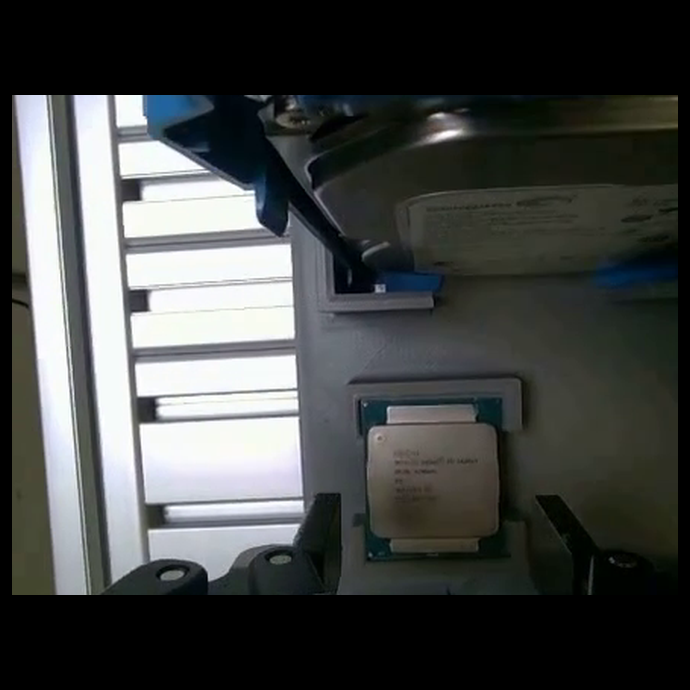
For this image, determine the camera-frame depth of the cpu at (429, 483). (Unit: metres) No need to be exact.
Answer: Its depth is about 0.19 metres.
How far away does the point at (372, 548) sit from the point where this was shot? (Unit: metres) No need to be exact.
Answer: Roughly 0.20 metres.
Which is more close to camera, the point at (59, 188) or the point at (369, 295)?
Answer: Pretty sure it's the point at (369, 295).
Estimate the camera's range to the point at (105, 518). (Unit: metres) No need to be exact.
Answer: Its depth is about 0.23 metres.
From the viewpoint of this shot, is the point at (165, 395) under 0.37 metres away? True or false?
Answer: True
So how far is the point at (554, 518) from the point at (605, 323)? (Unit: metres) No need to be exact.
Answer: My estimate is 0.09 metres.
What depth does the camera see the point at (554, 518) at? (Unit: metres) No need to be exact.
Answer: Roughly 0.13 metres from the viewpoint.
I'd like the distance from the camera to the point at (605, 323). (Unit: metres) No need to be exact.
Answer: Around 0.20 metres.
